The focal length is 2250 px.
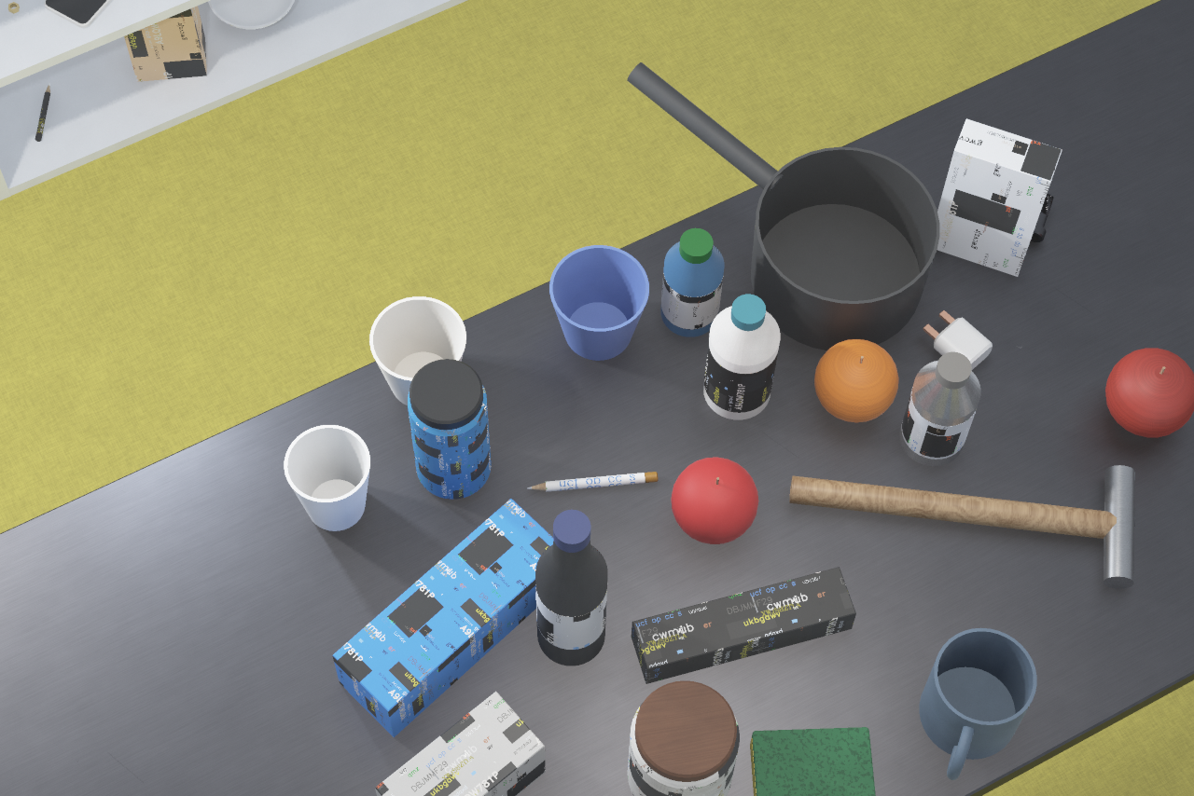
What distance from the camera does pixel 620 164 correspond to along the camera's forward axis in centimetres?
315.2

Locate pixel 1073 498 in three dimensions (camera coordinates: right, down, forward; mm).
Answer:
(434, 91, 2053)

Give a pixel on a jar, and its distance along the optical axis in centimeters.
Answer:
(450,429), 192.0 centimeters

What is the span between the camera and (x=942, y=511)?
202.2cm

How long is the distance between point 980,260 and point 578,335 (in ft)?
1.329

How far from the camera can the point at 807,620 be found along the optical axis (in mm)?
1954

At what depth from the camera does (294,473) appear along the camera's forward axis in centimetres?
198.6

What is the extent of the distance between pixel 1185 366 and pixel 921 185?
0.959 ft

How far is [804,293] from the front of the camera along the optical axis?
6.697 ft

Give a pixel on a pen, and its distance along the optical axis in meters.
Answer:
(596, 482), 2.045 meters

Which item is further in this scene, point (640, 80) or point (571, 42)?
point (571, 42)

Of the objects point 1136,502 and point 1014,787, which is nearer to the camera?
point 1136,502

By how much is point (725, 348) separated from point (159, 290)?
50.26 inches

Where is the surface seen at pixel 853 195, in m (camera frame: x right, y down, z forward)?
(0.248, -0.196, 2.174)

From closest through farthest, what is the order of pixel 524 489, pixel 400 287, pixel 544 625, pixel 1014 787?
pixel 544 625
pixel 524 489
pixel 1014 787
pixel 400 287

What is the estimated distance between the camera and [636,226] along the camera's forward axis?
3105 mm

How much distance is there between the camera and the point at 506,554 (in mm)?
1946

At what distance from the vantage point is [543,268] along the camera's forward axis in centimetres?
307.2

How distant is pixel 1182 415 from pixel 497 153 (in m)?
1.357
